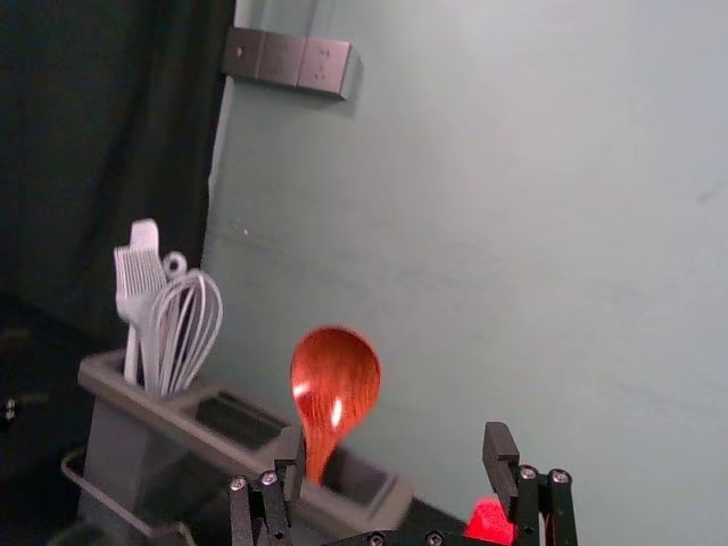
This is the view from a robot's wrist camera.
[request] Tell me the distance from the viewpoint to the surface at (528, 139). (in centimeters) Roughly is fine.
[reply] 72 cm
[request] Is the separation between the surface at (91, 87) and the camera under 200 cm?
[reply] Yes
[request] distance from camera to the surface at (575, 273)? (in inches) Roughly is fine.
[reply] 28 in
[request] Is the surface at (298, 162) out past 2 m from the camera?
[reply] No
